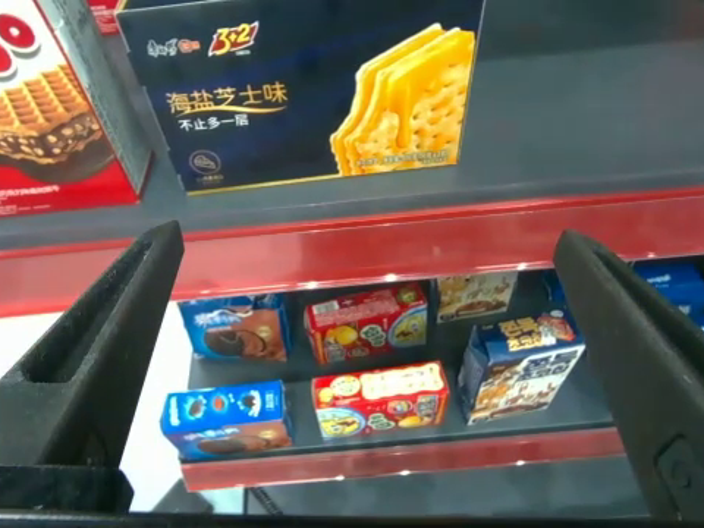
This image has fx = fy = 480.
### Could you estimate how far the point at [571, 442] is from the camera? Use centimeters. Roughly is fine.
55 cm.

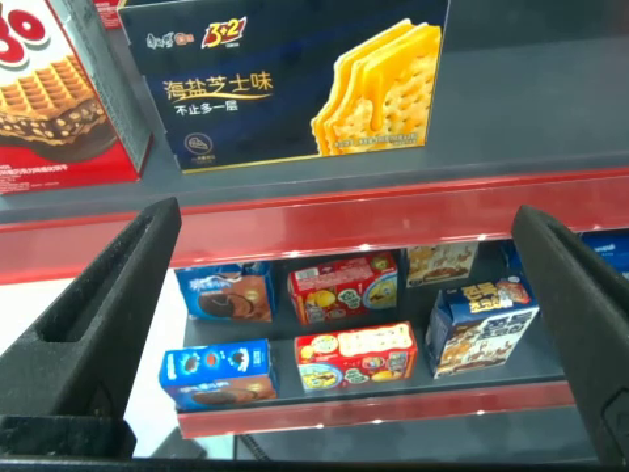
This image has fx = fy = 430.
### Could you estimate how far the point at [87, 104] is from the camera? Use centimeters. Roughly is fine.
22 cm.

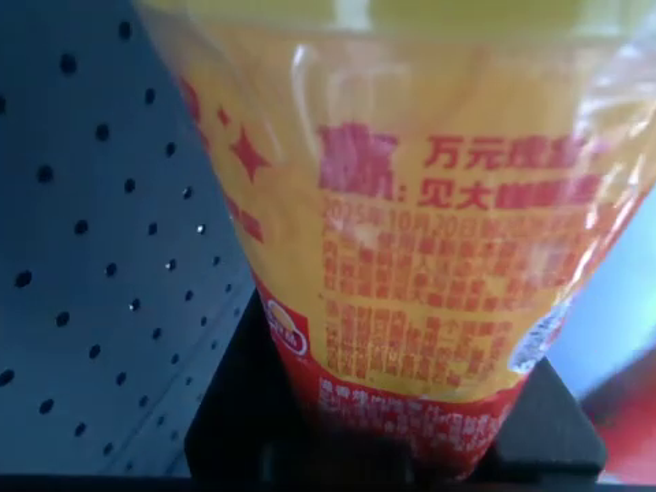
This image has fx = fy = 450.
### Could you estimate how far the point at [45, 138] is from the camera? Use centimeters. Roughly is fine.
14 cm.

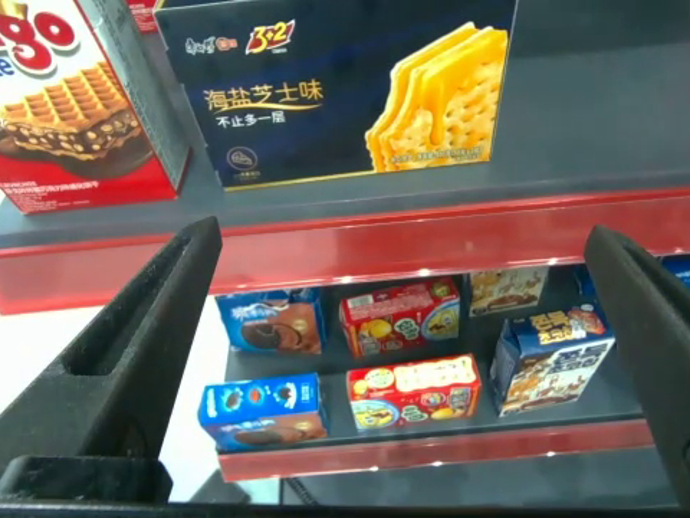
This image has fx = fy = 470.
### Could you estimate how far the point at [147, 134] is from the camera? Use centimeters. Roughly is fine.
24 cm.

